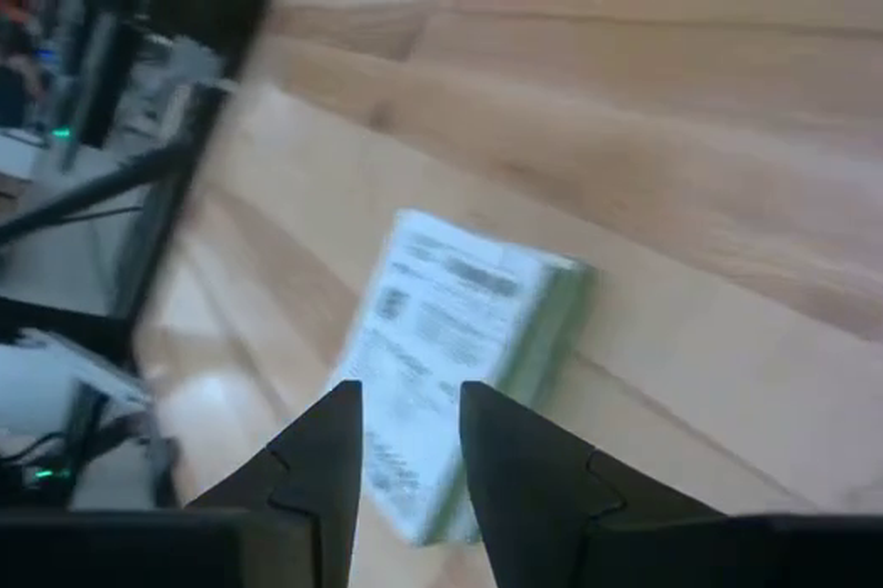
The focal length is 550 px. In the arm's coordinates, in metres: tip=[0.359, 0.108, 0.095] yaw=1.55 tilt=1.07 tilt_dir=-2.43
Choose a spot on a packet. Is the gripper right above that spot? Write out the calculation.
Packet: at (469, 361)
Spot straight below the gripper: (659, 441)
Error right in the image ≈ -0.048 m
Error up in the image ≈ 0.030 m
Image right, in the arm's axes = (cos(yaw), sin(yaw)) = (cos(1.55), sin(1.55)) = (0.021, 1.000)
Image up, in the arm's axes = (-sin(yaw), cos(yaw)) = (-1.000, 0.021)
Move = error right × image right + error up × image up = -0.048 × (0.021, 1.000) + 0.030 × (-1.000, 0.021) = (-0.031, -0.047) m
Goal = tip + move = (0.359, 0.108) + (-0.031, -0.047) = (0.328, 0.061) m
Length of the move = √((-0.031)² + (-0.047)²) = 0.056 m
Lined up (within 0.02 m)? 0.056 ≥ 0.02, so no
